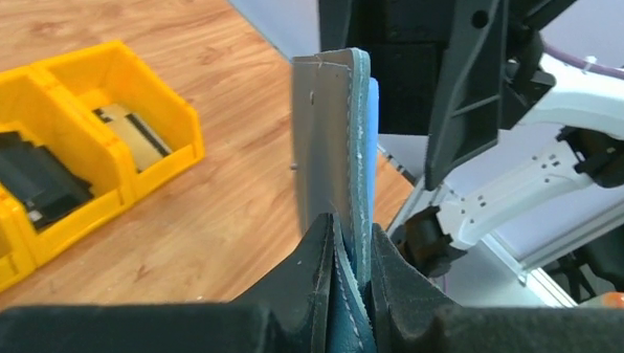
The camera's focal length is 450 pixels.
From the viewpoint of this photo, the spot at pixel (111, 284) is 50.6 centimeters away.
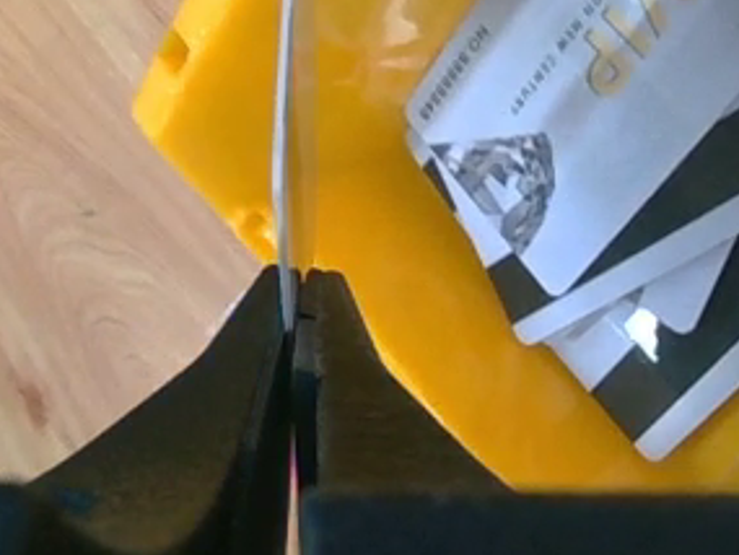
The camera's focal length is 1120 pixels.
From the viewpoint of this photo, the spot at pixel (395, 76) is 22.4 centimeters away.
